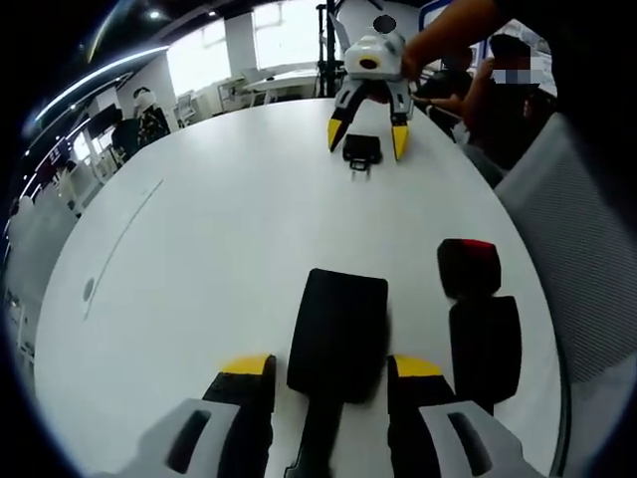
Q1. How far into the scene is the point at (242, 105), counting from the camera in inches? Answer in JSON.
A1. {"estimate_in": 134.2}

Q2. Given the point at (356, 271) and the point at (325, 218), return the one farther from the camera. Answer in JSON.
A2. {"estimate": "point at (325, 218)"}

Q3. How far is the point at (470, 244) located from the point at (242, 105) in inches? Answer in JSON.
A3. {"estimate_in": 196.8}

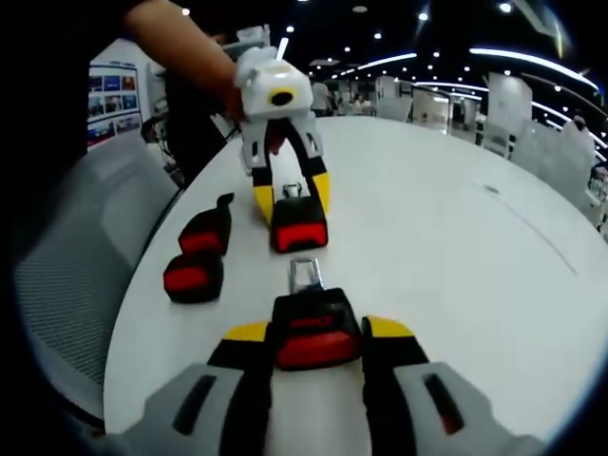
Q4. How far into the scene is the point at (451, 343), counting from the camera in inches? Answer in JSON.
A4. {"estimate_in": 3.8}

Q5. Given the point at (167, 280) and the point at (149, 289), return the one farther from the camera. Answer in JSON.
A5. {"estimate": "point at (149, 289)"}

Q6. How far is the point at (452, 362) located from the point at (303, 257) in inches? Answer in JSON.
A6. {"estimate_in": 6.0}

